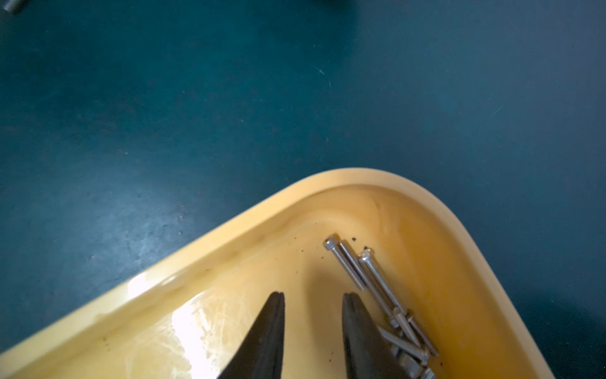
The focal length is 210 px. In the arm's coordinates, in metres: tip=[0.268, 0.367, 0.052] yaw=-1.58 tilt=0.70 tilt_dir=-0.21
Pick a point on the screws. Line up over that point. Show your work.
Screws: pixel (376, 273)
Where the gripper would land: (298, 288)
Error right in the image ≈ 0.049 m
Error up in the image ≈ 0.008 m
Image right, in the arm's axes = (cos(yaw), sin(yaw)) = (cos(-1.58), sin(-1.58)) = (-0.009, -1.000)
Image up, in the arm's axes = (-sin(yaw), cos(yaw)) = (1.000, -0.009)
Move = error right × image right + error up × image up = 0.049 × (-0.009, -1.000) + 0.008 × (1.000, -0.009) = (0.008, -0.049) m
Target = tip + move = (0.268, 0.367) + (0.008, -0.049) = (0.276, 0.318) m
Length of the move = √(0.008² + (-0.049)²) = 0.050 m
Lined up before the move (within 0.02 m)? 0.050 ≥ 0.02, so no
